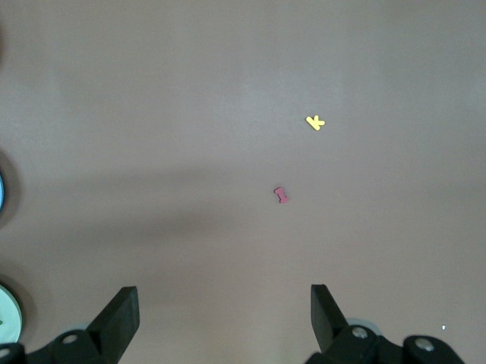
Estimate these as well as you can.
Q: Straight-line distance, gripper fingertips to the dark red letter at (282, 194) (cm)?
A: 44.6
